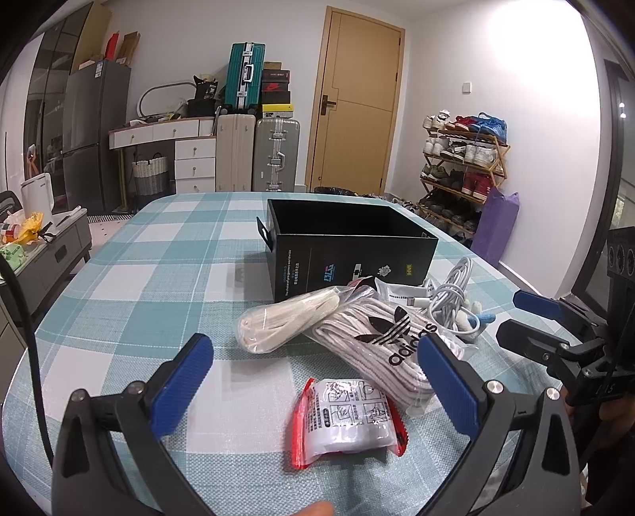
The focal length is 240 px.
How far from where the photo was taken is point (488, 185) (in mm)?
1164

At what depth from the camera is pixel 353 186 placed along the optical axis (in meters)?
2.558

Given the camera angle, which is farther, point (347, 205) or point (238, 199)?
point (238, 199)

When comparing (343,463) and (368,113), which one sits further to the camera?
(368,113)

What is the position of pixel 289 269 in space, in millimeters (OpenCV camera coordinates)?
(-24, 5, 215)

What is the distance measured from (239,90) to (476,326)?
2.002m

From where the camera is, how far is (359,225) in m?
0.337

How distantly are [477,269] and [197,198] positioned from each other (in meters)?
0.622

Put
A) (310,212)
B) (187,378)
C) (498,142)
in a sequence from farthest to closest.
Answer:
(498,142), (310,212), (187,378)

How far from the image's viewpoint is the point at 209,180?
1721 millimetres

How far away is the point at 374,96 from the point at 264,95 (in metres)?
1.203

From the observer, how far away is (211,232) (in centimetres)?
36.1

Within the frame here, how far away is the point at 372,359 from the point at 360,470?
0.235ft

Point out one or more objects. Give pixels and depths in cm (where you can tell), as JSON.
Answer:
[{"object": "open black box", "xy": [349, 246], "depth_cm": 21.9}, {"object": "red-edged white packet", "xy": [349, 421], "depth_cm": 11.1}, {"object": "shoe rack", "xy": [460, 167]}, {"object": "low cabinet", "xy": [44, 246]}, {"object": "purple bag", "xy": [496, 226], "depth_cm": 110.7}]

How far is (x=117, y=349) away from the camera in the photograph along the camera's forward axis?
0.469ft

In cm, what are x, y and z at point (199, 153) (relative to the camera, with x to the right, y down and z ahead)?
(-90.6, -85.6, 159.2)

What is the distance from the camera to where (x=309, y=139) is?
218.7 cm

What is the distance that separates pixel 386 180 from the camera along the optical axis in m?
2.596
